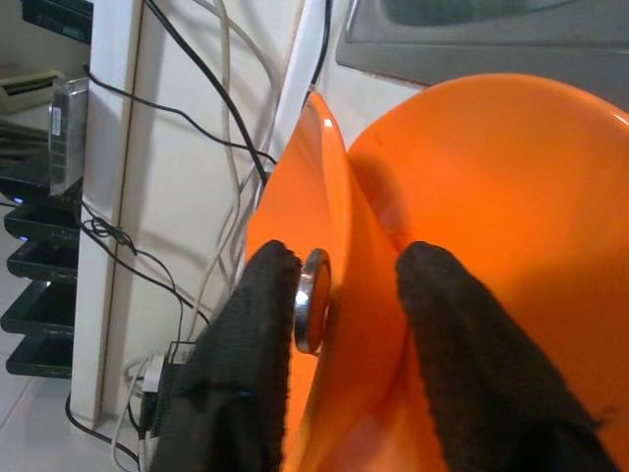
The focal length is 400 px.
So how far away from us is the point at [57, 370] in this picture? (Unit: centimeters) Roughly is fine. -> 66 centimeters
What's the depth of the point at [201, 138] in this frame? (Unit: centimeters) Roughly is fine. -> 48 centimeters
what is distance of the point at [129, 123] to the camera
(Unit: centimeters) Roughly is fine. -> 46 centimeters
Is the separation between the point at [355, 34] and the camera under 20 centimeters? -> No
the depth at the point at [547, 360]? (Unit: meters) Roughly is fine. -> 0.06 meters
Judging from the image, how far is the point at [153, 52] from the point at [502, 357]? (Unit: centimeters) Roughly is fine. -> 48 centimeters
